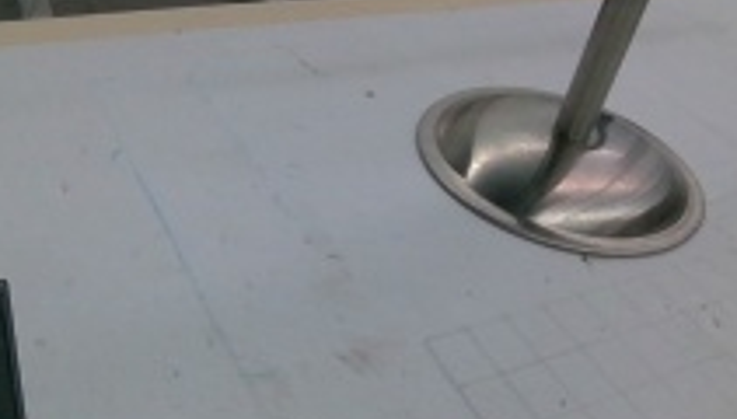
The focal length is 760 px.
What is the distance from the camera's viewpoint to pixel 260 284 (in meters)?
0.300

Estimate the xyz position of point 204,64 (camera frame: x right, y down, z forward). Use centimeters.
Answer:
(-9.4, -8.2, 43.3)

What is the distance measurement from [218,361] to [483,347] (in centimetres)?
10.2

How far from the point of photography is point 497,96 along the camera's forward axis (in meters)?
0.448

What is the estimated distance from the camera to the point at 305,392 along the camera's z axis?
0.261 meters

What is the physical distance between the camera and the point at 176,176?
1.139 ft

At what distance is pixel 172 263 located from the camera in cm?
30.1

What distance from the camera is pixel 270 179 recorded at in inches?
14.03

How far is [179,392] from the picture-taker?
251mm

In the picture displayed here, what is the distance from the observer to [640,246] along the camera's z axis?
1.178ft

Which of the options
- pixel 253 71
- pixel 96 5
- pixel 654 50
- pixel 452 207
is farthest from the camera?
pixel 96 5

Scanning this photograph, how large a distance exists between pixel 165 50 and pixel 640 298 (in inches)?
11.30

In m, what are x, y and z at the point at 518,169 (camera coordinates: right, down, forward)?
(0.074, -0.019, 0.390)

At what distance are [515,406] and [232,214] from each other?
0.474 feet

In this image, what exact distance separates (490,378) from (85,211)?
0.180 m

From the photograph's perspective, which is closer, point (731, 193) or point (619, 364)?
point (619, 364)

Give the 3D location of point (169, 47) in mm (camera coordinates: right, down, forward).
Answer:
(-116, -94, 441)

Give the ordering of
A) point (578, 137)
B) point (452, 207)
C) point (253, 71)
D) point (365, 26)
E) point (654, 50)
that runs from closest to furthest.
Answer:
point (452, 207), point (578, 137), point (253, 71), point (365, 26), point (654, 50)

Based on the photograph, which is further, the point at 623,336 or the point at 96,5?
the point at 96,5

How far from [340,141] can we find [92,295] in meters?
0.160

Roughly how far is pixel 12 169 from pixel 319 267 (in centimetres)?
14.6

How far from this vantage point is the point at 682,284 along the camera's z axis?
13.71 inches

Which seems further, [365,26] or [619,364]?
[365,26]
